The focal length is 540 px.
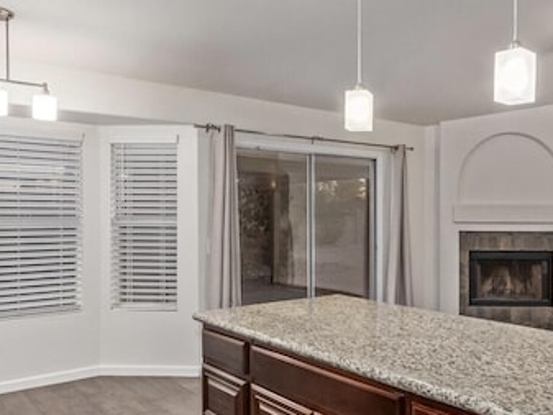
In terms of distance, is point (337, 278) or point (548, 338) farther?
point (337, 278)

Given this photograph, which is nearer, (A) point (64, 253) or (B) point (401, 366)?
(B) point (401, 366)

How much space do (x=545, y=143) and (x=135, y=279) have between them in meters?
4.56

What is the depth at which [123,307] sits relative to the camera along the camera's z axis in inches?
198

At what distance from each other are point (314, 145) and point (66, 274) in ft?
8.69

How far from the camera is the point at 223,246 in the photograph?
4942 mm

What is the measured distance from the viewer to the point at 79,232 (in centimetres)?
499

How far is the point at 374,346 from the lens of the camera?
1.92 metres

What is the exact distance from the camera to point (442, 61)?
4.38 m

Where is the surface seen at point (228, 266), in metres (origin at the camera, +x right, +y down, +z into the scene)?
(-0.40, 0.53, 4.96)

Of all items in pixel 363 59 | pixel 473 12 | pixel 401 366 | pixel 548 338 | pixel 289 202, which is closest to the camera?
pixel 401 366

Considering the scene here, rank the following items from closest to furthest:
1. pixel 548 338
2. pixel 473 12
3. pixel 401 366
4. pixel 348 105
1. pixel 401 366
2. pixel 548 338
3. pixel 348 105
4. pixel 473 12

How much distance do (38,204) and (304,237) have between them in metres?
2.51

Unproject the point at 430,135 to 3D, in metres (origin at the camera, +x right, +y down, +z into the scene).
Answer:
(1.96, -0.91, 6.65)

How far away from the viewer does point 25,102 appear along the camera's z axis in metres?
4.33

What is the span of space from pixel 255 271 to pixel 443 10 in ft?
10.2

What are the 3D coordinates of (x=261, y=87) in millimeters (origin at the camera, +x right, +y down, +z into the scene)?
(-107, -1069, 4954)

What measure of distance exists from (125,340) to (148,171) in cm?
150

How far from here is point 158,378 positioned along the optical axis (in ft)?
15.9

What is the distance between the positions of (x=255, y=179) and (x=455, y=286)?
2.75 meters

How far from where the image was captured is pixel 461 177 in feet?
20.8

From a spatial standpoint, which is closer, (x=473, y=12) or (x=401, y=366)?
(x=401, y=366)

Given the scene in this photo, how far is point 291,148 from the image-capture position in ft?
18.7
